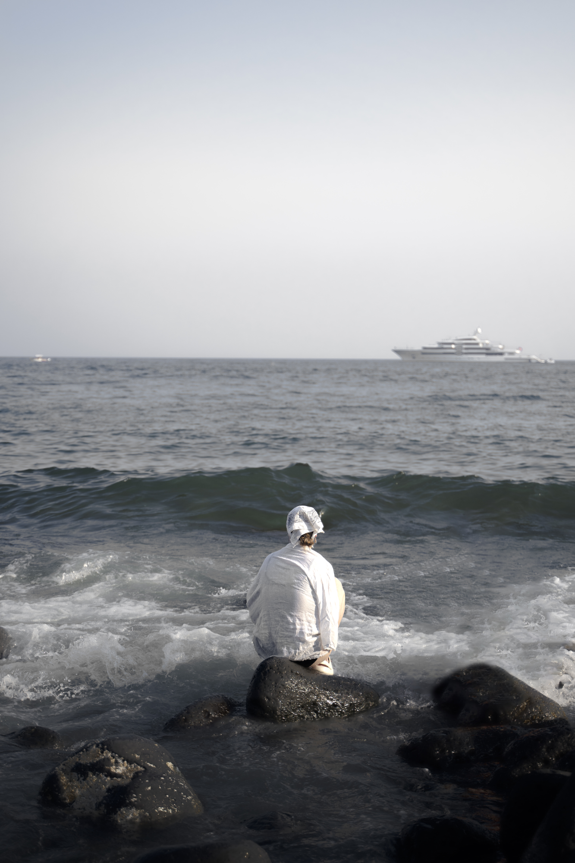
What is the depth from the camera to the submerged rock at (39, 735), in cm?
429.7
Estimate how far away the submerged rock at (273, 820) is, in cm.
347.5
